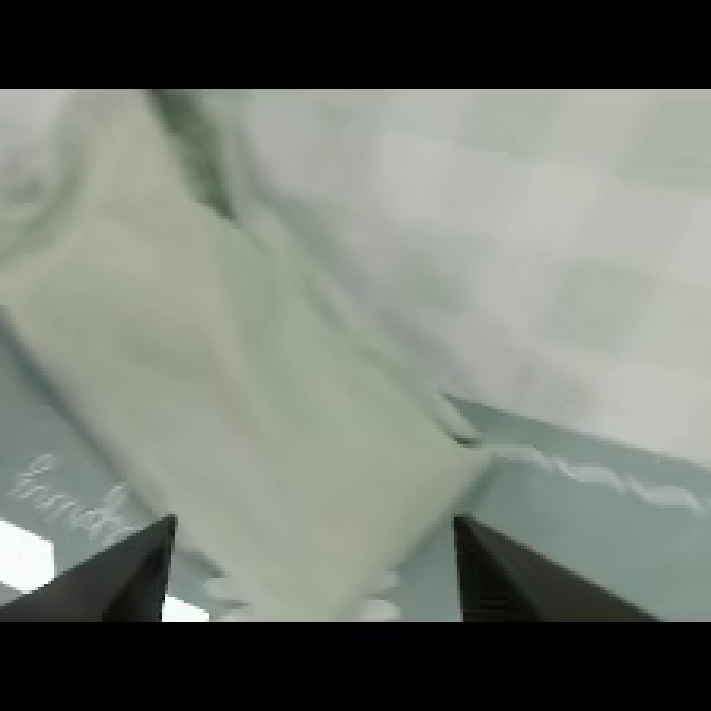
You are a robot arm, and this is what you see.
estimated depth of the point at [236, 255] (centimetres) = 40.9
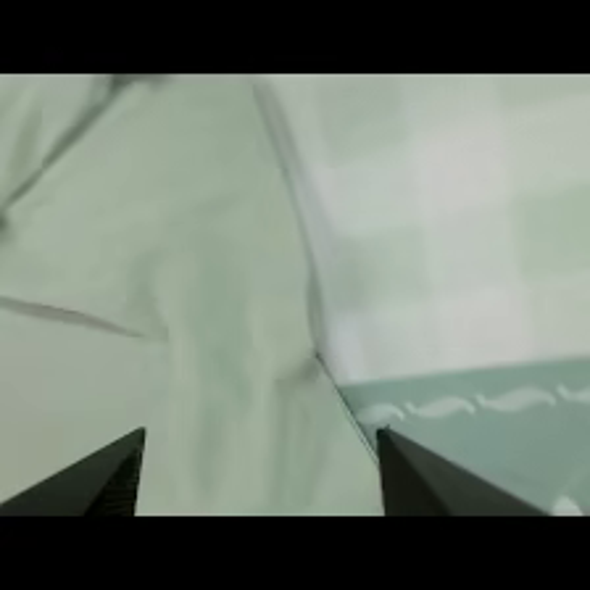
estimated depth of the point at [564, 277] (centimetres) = 26.3
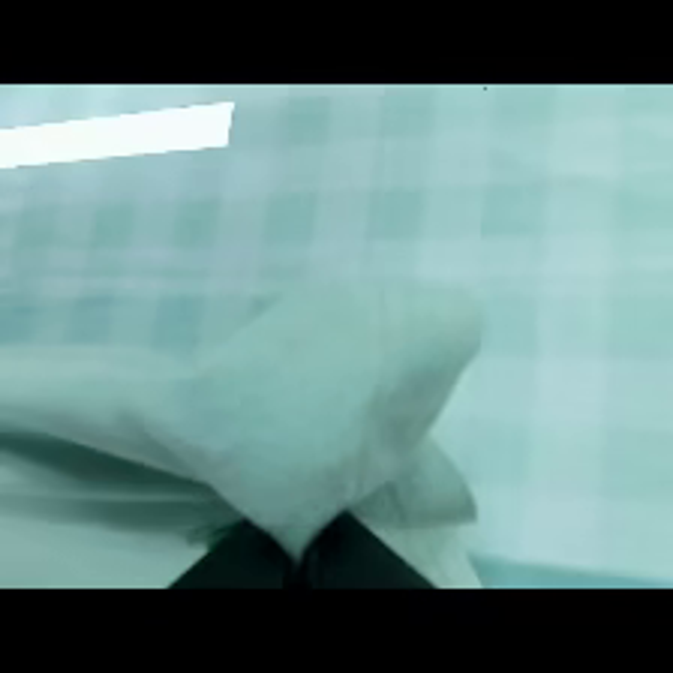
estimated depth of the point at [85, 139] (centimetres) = 59.9
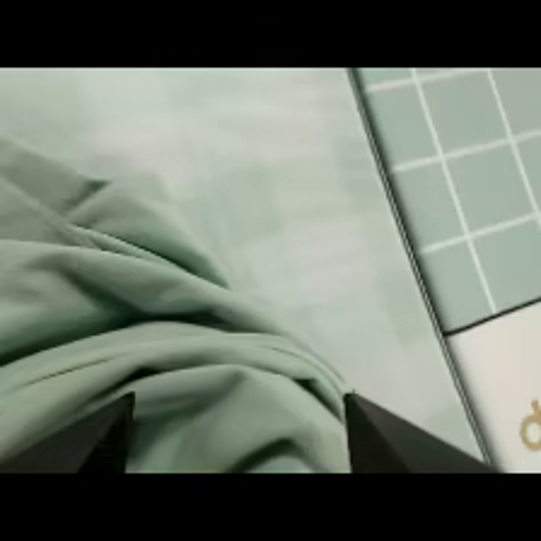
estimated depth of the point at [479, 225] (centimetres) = 34.7
